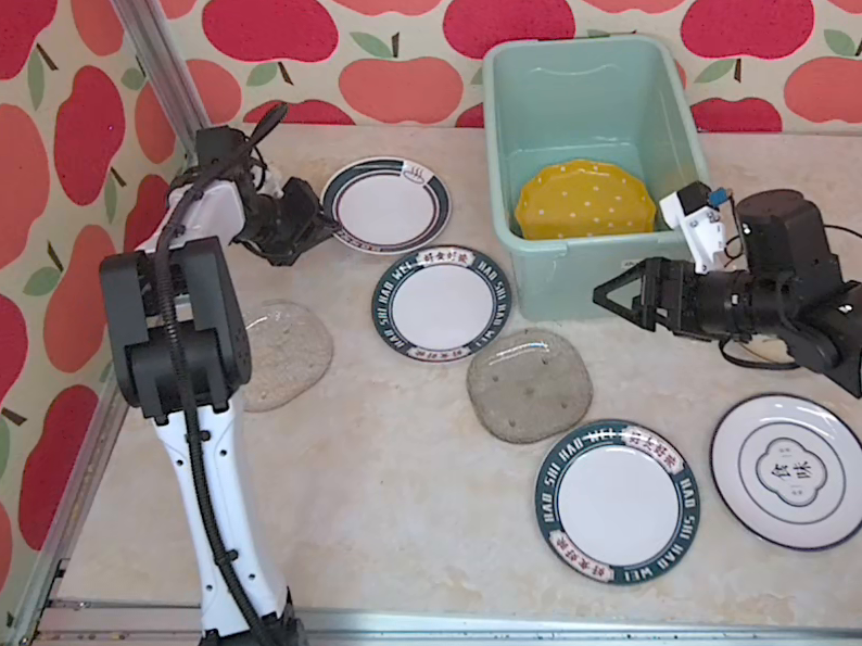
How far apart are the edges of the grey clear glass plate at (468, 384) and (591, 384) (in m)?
0.149
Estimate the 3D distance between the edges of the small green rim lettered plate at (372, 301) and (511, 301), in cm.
18.1
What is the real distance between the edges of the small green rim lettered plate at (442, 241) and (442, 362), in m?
0.171
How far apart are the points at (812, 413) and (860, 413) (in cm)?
6.5
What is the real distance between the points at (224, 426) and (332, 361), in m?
0.337
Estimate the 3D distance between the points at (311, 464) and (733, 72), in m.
0.794
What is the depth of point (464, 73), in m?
1.181
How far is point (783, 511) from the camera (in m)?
0.868
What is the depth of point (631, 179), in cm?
115.6
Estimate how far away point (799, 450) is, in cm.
91.0
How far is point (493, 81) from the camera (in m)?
1.042
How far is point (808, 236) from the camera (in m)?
0.639
